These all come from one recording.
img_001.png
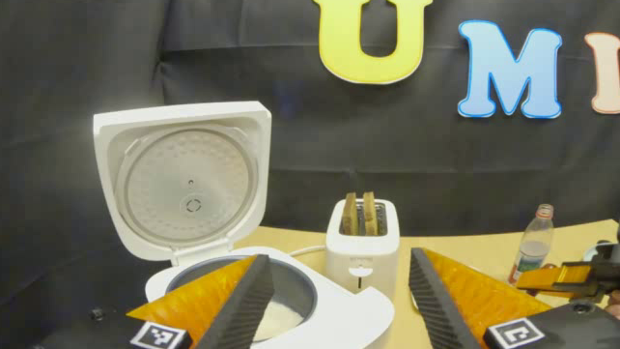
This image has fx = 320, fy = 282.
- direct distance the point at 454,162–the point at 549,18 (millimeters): 638
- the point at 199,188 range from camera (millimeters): 437
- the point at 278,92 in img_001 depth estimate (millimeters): 884
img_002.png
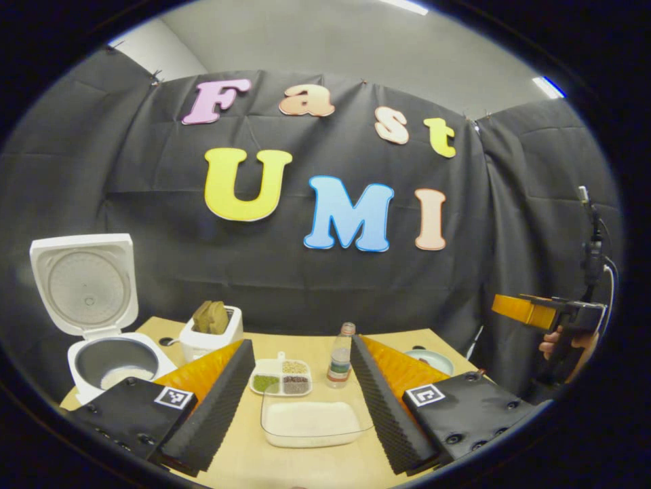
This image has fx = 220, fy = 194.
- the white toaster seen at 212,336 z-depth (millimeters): 429
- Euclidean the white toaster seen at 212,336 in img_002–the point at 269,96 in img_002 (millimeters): 1102
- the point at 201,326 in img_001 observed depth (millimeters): 91
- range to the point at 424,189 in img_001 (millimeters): 903
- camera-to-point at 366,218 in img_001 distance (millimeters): 593
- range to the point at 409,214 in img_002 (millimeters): 912
